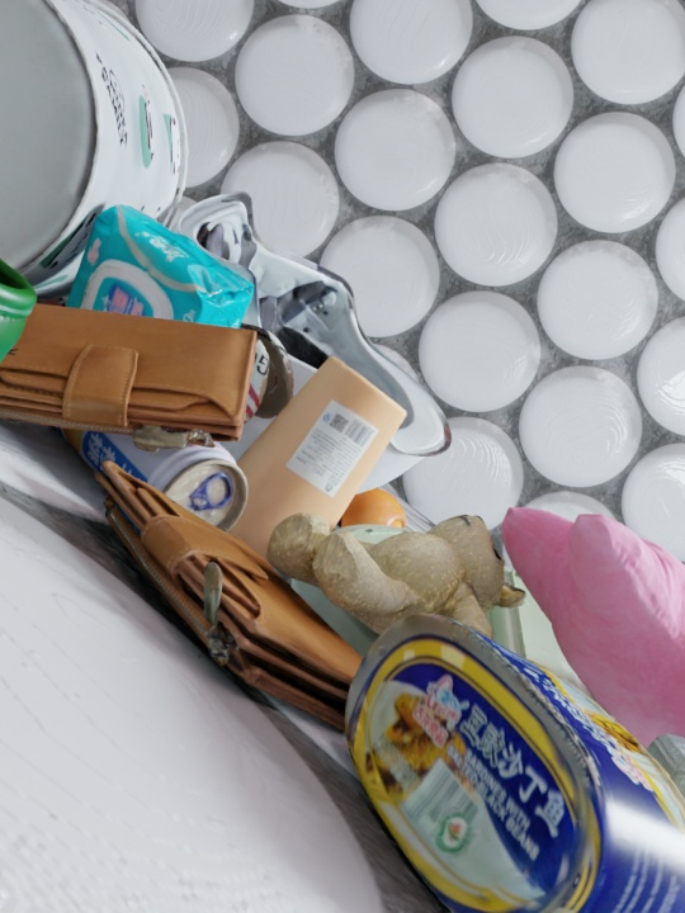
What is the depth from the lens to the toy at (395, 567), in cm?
54.8
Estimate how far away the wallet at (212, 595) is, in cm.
47.8
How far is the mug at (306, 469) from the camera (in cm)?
70.3
